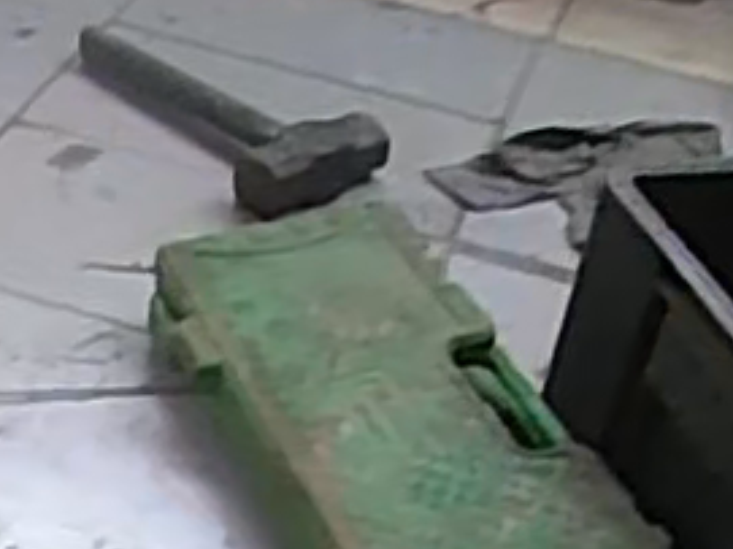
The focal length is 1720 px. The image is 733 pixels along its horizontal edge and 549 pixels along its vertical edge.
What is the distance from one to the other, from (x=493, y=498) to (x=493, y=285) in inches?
15.22

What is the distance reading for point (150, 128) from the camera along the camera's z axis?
1.48 meters

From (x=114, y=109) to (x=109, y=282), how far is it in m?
0.24

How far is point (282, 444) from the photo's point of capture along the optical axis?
1.10 m

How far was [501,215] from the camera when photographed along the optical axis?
1489mm

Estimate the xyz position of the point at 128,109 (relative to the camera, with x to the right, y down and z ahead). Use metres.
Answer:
(-0.209, -0.146, 1.510)

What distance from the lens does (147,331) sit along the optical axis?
127.5cm

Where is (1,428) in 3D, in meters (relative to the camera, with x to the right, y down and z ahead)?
(-0.251, 0.106, 1.168)

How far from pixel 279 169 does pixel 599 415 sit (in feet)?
1.37

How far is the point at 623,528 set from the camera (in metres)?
1.03

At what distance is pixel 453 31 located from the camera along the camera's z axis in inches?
68.87

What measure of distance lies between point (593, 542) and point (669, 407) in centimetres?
10.8

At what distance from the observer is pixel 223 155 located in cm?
144.6

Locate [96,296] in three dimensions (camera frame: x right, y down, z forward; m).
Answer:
(-0.207, 0.016, 1.312)

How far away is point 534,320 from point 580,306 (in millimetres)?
235

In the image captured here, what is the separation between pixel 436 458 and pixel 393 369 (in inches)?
3.69

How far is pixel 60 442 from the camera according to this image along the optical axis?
1.17 metres

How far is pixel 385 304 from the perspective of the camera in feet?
3.96
